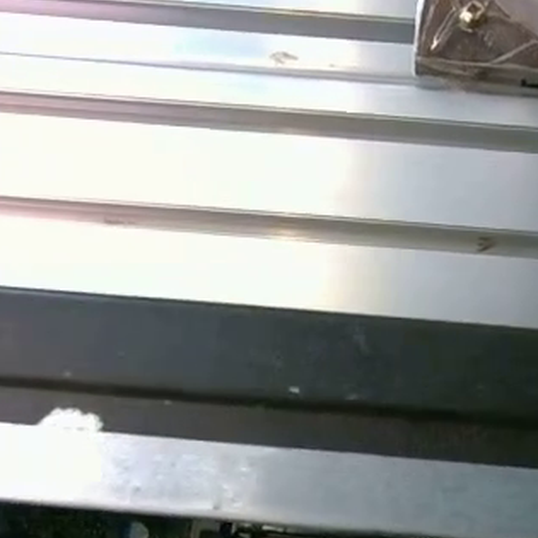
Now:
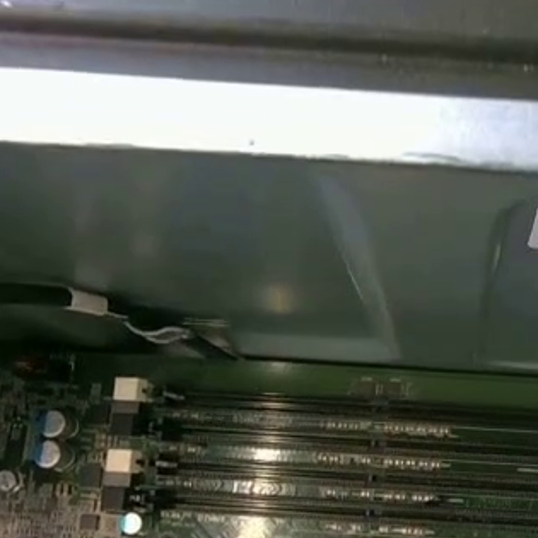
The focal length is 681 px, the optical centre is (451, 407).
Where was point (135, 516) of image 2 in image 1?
out of view
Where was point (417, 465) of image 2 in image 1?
out of view
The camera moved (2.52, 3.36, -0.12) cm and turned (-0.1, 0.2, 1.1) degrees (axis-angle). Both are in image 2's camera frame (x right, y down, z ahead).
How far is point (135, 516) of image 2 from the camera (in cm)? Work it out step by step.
Same point in image 1: out of view, so can't triangulate
Estimated depth ≈ 19.3 cm
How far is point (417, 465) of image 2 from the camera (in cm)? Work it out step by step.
Same point in image 1: out of view, so can't triangulate
Estimated depth ≈ 20.3 cm
